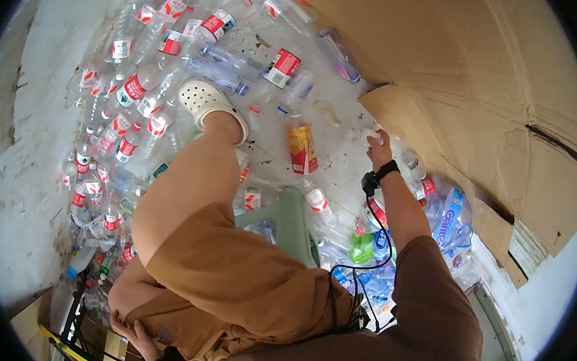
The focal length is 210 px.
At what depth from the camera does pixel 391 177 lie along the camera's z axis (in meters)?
0.434

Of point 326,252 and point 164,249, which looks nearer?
point 164,249

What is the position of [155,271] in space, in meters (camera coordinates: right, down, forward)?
(-0.143, 0.101, 0.172)

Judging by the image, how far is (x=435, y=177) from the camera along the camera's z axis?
692mm

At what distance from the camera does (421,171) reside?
667mm

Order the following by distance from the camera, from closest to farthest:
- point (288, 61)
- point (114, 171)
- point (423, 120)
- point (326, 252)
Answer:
point (288, 61), point (423, 120), point (114, 171), point (326, 252)

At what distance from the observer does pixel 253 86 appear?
0.484 metres

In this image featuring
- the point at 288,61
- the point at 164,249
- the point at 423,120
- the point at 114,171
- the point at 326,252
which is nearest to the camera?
the point at 164,249

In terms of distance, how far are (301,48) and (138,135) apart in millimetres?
545

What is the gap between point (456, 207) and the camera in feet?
1.885

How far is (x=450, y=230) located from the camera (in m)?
0.597

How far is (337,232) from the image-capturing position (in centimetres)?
80.1

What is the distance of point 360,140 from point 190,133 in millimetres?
524

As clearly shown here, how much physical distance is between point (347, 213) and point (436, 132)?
1.490 ft

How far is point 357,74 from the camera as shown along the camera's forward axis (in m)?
0.482

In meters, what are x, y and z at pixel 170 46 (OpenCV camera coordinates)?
(-0.303, -0.338, 0.375)

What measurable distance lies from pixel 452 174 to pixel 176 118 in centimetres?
95.3

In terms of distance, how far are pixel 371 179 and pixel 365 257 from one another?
1.791 feet

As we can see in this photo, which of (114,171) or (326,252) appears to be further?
(326,252)

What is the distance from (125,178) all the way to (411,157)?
1.021m

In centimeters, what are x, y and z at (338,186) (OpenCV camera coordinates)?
(17.7, 2.3, 70.8)

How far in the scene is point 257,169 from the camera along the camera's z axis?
24.98 inches

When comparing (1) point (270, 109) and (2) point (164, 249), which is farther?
(1) point (270, 109)
